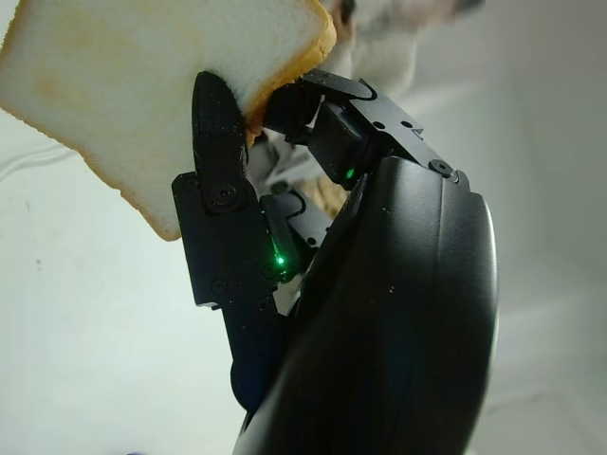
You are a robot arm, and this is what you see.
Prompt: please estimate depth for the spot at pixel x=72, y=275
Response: 0.333 m

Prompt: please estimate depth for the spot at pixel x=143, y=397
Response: 0.356 m

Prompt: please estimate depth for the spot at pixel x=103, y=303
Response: 0.355 m

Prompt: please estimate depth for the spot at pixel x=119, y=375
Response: 0.339 m

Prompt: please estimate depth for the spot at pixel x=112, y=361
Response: 0.337 m

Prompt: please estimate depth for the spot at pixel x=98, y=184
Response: 0.415 m

